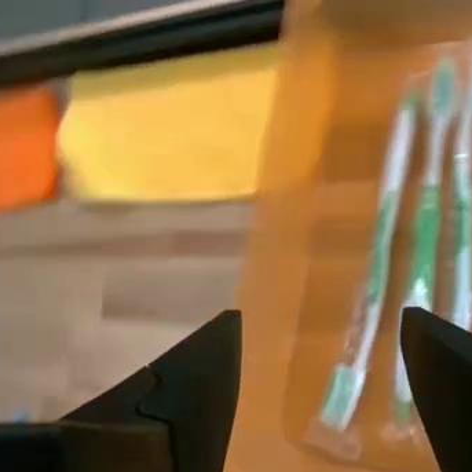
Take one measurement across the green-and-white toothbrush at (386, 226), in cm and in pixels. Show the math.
Physical size ≈ 18.1 cm
Edges: (334, 428), (418, 103)
Size in the image = sqrt((418 - 334)^2 + (428 - 103)^2) = 336 px
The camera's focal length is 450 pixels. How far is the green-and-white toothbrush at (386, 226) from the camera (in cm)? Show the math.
Depth = focal length * physical size / size in the image = 450 * 18.1 / 336 = 24.2 cm
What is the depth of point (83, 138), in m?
0.322
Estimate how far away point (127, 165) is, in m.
0.307
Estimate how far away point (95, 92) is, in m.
0.327
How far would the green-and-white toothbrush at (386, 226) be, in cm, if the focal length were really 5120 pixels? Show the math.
Depth = focal length * physical size / size in the image = 5120 * 18.1 / 336 = 275.8 cm
